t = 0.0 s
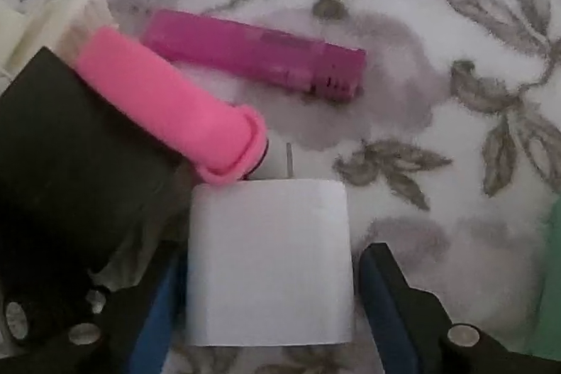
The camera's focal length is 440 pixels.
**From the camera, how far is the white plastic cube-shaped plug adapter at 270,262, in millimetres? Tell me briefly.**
Estimated at 102 millimeters.

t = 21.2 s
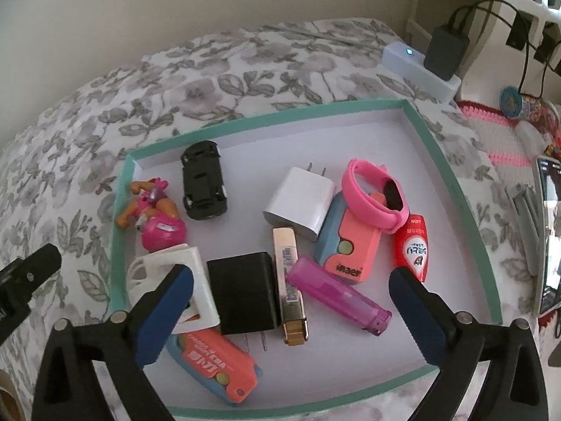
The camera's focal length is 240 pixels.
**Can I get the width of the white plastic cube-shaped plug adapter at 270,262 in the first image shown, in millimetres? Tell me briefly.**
Somewhere near 41 millimeters.

